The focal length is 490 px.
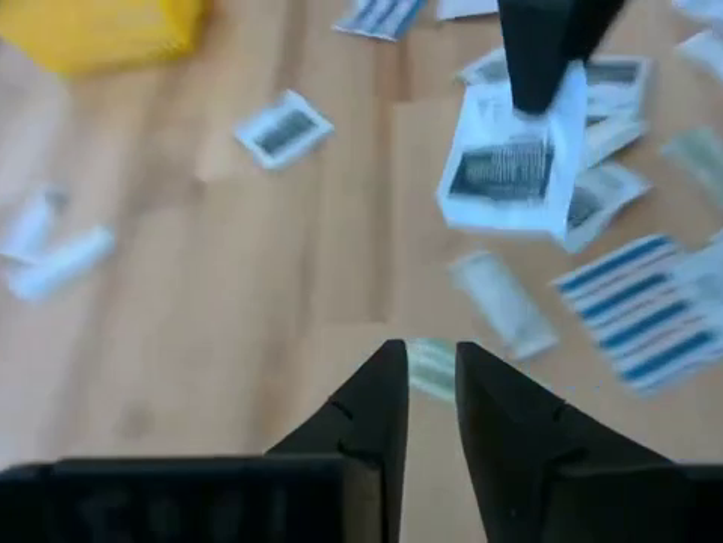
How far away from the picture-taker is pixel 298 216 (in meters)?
0.285

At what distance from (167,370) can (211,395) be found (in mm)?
31

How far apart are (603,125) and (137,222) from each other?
0.284 meters

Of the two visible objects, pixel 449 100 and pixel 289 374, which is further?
pixel 449 100

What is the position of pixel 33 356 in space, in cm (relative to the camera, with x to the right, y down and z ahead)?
(-18.2, 4.7, 27.8)

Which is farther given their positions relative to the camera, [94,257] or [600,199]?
[94,257]

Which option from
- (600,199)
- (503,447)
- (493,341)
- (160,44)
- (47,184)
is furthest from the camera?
(160,44)

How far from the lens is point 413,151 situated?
0.290 m

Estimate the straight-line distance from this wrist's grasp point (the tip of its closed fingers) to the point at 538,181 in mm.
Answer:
84

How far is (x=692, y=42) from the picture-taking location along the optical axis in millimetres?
282

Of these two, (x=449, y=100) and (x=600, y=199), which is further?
(x=449, y=100)

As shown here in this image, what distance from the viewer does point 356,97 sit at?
1.067ft

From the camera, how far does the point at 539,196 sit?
0.158m

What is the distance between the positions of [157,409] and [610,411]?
20.9cm

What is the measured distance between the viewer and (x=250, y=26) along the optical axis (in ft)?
1.303

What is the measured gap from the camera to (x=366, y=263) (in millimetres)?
258

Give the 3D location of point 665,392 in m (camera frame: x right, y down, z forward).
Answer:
(0.125, 0.050, 0.192)

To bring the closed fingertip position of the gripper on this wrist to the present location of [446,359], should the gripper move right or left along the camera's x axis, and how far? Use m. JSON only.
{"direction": "right", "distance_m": 0.023}

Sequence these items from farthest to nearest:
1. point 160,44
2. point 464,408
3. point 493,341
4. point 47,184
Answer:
1. point 160,44
2. point 47,184
3. point 493,341
4. point 464,408

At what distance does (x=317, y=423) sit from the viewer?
0.224ft

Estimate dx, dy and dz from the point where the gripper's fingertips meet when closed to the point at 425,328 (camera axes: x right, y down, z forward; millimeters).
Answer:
(15, 7, 123)

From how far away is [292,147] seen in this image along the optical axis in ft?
1.031

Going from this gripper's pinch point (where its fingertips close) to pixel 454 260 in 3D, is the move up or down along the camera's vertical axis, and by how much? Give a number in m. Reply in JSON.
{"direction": "up", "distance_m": 0.026}

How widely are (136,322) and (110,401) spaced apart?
0.145ft

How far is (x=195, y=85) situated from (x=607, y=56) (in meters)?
0.288

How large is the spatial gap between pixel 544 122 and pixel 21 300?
0.308m

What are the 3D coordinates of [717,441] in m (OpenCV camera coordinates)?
(0.138, 0.065, 0.179)
